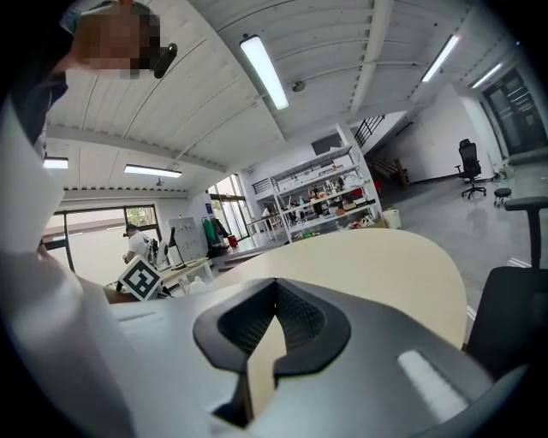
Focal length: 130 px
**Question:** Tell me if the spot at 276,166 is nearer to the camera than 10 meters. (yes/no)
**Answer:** yes

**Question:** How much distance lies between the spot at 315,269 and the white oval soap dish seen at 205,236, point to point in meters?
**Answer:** no white oval soap dish visible

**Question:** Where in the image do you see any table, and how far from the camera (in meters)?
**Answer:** 385,264, 0.32 meters

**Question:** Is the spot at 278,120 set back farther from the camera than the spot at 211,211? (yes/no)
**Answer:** no

